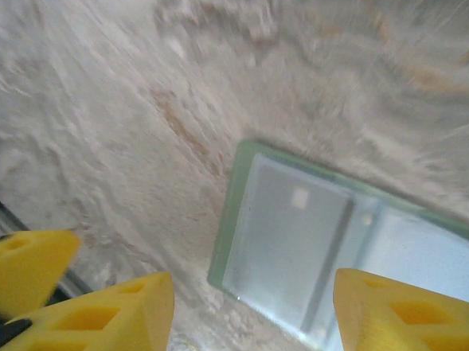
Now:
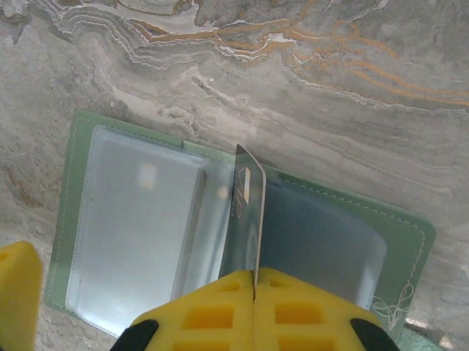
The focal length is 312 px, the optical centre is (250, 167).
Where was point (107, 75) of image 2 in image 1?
[358, 112]
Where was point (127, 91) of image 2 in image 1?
[380, 133]
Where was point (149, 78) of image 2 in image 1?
[410, 125]
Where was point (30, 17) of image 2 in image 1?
[278, 41]
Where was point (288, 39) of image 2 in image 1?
out of view
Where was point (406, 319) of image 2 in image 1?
out of view
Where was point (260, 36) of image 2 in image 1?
out of view
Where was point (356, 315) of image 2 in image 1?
on the gripper
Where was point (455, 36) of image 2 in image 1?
out of view
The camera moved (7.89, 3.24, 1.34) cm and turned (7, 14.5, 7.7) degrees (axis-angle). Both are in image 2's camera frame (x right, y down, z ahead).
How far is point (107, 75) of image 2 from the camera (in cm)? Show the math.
Match in image 1: (358, 112)
Lens distortion: small
With the camera's turn undone = (358, 112) rotated by (-7, -14.5, -7.7) degrees = (269, 145)
Parallax in x = 269 − 107 = 162 px
Pixels from centre = 269 − 250 = 19 px
Depth = (focal length × move right − pixels from centre × move ahead) ÷ parallax = (312 × 7.89 − 19 × 1.34) ÷ 162 = (2461.68 − 25.46) ÷ 162 = 2436.22 ÷ 162 = 15.0 cm
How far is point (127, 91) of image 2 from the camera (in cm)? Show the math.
Match in image 1: (380, 133)
Lens distortion: small
With the camera's turn undone = (380, 133) rotated by (-7, -14.5, -7.7) degrees = (291, 162)
Parallax in x = 291 − 127 = 164 px
Pixels from centre = 291 − 250 = 41 px
Depth = (focal length × move right − pixels from centre × move ahead) ÷ parallax = (312 × 7.89 − 41 × 1.34) ÷ 164 = (2461.68 − 54.94) ÷ 164 = 2406.74 ÷ 164 = 14.7 cm
